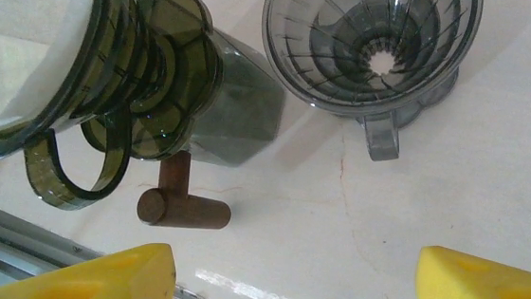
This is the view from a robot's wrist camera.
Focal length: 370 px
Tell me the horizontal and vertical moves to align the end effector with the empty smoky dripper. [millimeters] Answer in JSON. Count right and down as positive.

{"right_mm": 51, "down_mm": -31}

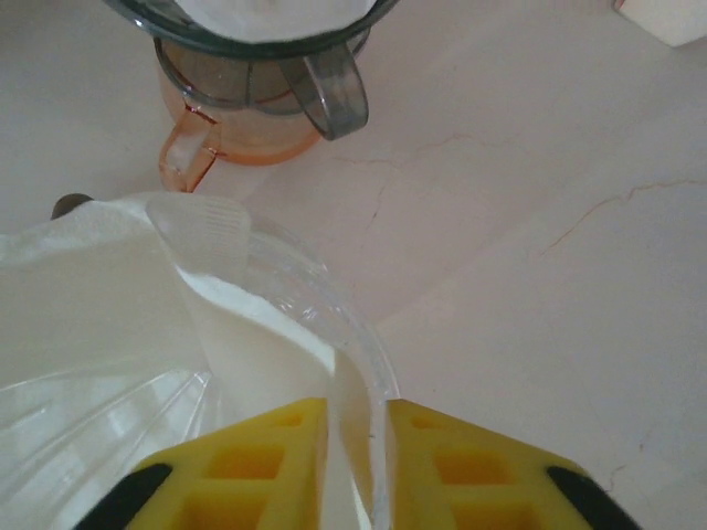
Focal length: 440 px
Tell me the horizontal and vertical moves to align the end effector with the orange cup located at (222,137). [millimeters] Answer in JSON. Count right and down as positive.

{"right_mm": -76, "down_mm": -27}

